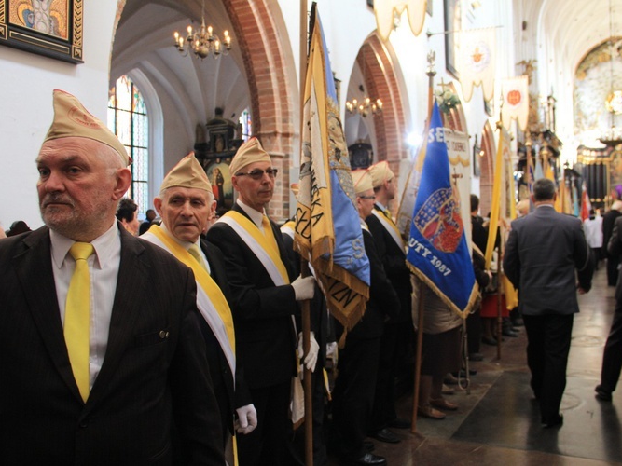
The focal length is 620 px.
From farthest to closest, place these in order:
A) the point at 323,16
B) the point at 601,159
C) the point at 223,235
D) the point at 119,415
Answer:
the point at 601,159
the point at 323,16
the point at 223,235
the point at 119,415

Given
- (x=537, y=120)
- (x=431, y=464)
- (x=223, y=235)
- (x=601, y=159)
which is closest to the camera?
(x=223, y=235)

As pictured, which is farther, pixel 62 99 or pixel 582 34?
pixel 582 34

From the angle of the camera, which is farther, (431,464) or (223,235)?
(431,464)

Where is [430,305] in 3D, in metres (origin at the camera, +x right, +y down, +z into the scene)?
(0.92, 0.56, 4.78)

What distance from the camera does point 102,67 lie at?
16.9 feet

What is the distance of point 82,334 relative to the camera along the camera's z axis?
1529 mm

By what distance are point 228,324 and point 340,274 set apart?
0.93 metres

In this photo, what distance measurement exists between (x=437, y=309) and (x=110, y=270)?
349 centimetres

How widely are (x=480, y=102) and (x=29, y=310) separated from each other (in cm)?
1808

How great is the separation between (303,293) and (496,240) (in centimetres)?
528

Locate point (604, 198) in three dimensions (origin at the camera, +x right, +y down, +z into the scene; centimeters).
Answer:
(1781, -212, 3770)

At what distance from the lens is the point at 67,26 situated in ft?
15.6

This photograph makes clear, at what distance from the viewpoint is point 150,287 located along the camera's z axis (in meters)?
1.67

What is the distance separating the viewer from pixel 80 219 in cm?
161

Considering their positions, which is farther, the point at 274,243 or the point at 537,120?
the point at 537,120

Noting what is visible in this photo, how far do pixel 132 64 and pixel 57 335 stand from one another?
48.4ft

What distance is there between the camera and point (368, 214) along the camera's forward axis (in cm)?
434

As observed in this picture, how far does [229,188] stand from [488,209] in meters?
8.87

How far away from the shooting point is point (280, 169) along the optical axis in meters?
8.37

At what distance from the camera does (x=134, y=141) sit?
16934 mm

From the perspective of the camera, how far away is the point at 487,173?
20676 mm

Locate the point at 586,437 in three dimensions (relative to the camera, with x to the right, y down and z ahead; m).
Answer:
(1.88, 1.40, 4.26)
